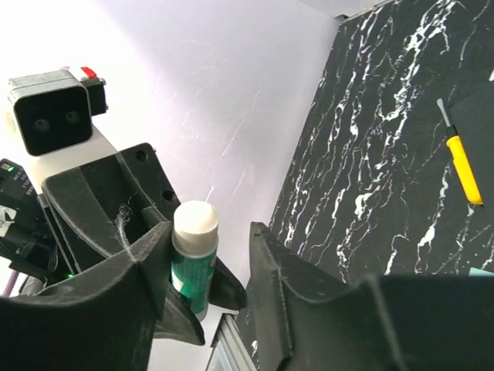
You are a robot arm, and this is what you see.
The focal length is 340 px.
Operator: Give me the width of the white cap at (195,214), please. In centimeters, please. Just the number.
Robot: 1.7
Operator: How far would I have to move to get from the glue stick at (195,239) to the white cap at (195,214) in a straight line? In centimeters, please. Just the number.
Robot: 1.0
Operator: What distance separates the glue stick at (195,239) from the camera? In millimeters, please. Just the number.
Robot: 127
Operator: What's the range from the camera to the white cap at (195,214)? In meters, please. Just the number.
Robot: 0.130
